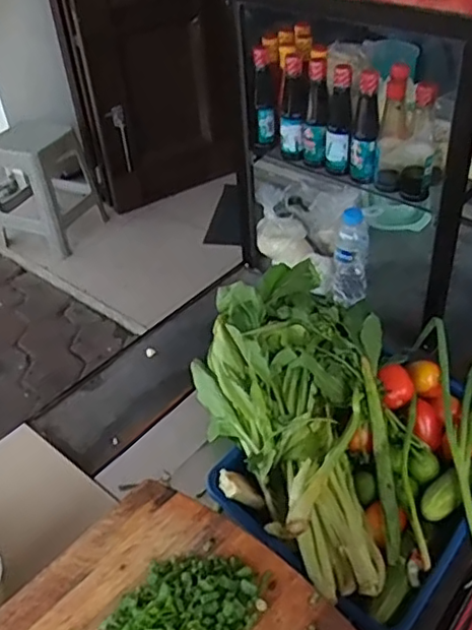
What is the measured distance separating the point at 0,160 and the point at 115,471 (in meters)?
2.07

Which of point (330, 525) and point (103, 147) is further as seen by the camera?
point (103, 147)

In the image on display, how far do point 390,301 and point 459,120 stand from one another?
374 millimetres

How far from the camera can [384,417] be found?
2.510ft

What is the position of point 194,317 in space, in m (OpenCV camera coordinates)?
(-0.068, 0.003, 1.036)

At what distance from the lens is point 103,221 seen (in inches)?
113.94

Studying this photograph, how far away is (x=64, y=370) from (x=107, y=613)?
1.83m

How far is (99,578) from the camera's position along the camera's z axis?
0.57 meters

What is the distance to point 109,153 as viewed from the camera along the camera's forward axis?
2730mm

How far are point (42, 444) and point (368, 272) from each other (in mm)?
581

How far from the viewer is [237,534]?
1.908ft

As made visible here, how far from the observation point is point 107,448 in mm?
874

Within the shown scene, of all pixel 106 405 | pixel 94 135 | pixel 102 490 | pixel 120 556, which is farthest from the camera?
pixel 94 135

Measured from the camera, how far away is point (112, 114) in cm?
261.9

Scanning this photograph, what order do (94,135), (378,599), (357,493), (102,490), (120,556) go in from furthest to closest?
(94,135), (102,490), (357,493), (378,599), (120,556)

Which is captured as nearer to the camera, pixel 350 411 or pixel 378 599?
pixel 378 599

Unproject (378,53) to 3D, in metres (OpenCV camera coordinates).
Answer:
(0.250, -0.460, 1.042)

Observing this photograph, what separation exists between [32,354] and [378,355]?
182.2cm

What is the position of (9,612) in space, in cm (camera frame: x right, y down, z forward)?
(-18.9, 24.8, 55.2)

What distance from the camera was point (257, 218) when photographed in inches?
42.45

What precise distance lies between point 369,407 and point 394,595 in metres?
0.21

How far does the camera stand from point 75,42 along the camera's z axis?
244.9 cm
